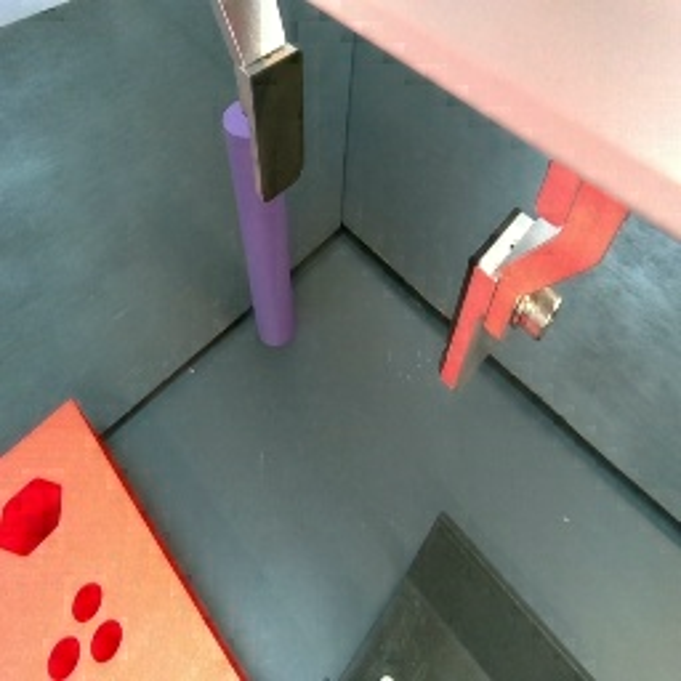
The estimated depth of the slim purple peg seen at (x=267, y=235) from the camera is 285 mm.
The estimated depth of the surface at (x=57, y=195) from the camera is 291 mm.
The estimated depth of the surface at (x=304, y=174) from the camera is 388 mm.
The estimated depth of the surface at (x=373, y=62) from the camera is 401 mm.
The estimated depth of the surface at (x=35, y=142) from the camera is 284 mm.
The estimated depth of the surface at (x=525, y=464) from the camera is 307 mm.
